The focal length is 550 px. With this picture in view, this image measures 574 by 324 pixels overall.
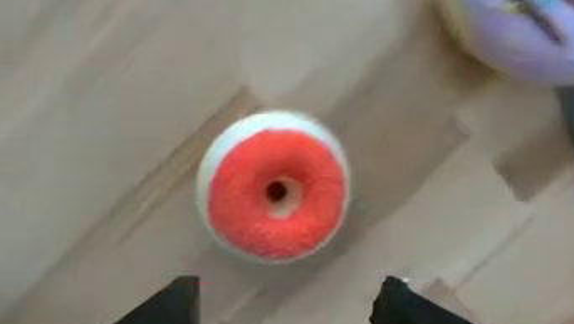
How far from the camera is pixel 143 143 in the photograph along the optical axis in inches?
7.28

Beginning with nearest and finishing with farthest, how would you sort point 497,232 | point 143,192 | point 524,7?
point 524,7 < point 143,192 < point 497,232

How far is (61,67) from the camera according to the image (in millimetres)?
178

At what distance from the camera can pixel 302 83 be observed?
0.191 m

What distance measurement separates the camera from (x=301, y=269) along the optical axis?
200 mm

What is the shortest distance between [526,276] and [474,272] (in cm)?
2.2

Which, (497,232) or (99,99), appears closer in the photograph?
(99,99)

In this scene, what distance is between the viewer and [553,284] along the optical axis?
0.218 metres

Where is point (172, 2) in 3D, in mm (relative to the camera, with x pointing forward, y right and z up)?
(181, -38, 52)

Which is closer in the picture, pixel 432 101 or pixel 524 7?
pixel 524 7

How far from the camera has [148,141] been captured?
0.185 m

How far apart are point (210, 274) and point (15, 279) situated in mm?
70

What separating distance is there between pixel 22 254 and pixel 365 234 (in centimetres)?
12.4

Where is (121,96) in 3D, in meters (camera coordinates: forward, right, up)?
(0.182, -0.056, 0.022)

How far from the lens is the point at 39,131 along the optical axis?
179 millimetres

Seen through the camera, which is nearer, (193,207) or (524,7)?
(524,7)

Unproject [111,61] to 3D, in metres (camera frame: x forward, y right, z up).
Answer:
(0.180, -0.059, 0.033)

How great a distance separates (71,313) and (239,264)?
6.4cm

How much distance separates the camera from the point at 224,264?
7.68 inches

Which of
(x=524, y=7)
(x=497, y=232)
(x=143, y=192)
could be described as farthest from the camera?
(x=497, y=232)

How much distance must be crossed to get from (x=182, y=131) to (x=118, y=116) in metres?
0.022

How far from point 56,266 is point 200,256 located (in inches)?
2.03

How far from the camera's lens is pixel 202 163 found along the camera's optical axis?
0.621 feet
